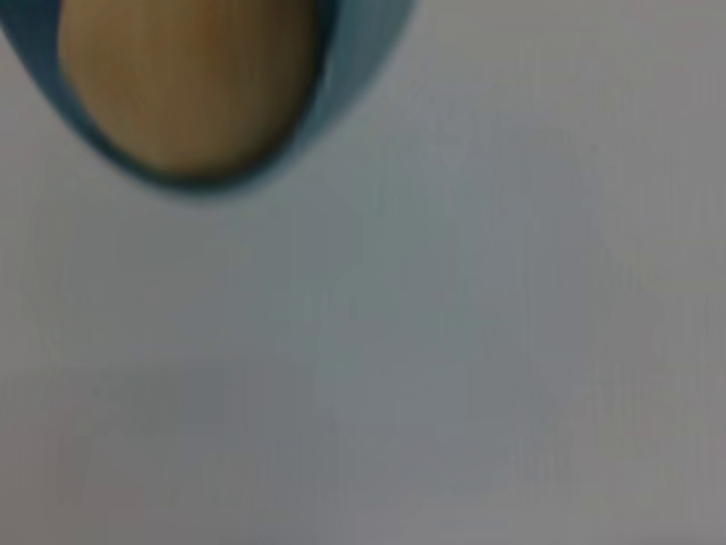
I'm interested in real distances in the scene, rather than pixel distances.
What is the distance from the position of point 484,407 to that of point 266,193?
0.193 m

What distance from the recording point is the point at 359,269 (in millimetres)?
431

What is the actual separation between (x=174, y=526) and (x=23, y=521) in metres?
0.106

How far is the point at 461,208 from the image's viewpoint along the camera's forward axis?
1.386ft

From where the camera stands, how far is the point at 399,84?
16.41 inches

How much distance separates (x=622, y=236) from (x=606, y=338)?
6.3 cm

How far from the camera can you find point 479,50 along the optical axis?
410 mm

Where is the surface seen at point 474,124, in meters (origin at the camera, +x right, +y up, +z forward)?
(0.063, 0.090, 0.416)

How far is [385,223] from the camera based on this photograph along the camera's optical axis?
42.7 centimetres

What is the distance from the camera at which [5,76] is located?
1.460 feet

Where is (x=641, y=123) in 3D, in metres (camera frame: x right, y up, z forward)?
(0.159, 0.089, 0.408)

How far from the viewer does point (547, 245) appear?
1.381ft

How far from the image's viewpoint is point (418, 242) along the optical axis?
427mm

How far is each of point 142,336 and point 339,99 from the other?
0.198m

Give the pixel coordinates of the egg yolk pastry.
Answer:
(187, 80)
